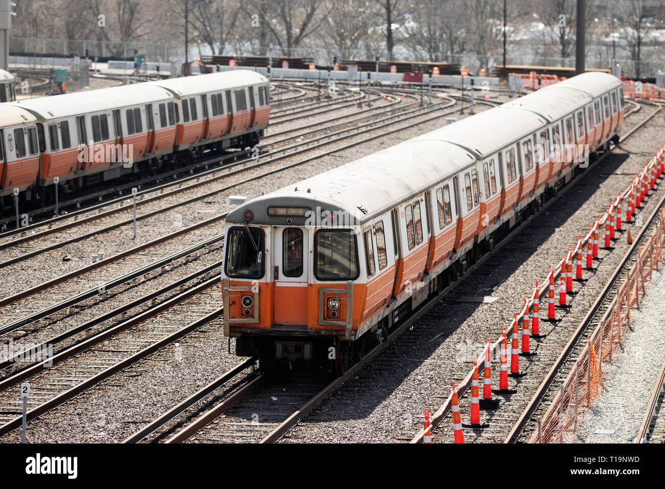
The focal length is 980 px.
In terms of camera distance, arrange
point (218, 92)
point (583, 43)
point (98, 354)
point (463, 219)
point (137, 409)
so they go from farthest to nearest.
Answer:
point (583, 43), point (218, 92), point (463, 219), point (98, 354), point (137, 409)

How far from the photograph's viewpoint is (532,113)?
82.2 ft

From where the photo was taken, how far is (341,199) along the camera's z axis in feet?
44.0

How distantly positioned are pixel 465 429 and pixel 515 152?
11195 millimetres

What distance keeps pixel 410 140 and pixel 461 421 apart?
927 centimetres

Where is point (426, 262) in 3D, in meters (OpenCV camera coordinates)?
(1.57, 0.30, 16.42)

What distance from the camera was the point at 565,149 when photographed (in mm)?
27406

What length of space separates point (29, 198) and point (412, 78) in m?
37.2

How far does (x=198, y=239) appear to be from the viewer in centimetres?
2262

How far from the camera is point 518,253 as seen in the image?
21656 mm

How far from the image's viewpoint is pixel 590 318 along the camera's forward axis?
16812 millimetres

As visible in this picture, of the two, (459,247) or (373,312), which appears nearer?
(373,312)

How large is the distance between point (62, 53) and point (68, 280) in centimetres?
6096

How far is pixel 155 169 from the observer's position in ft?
101

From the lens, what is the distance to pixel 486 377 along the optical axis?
508 inches

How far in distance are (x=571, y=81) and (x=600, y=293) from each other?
16.9 m

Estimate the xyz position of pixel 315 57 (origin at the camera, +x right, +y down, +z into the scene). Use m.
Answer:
(-1.20, -13.52, 71.19)

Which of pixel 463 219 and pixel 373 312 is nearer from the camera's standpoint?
pixel 373 312

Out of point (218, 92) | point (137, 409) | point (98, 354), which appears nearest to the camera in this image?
point (137, 409)

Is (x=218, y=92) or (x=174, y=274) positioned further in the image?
(x=218, y=92)

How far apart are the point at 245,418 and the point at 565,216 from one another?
49.5 ft

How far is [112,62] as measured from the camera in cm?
6894
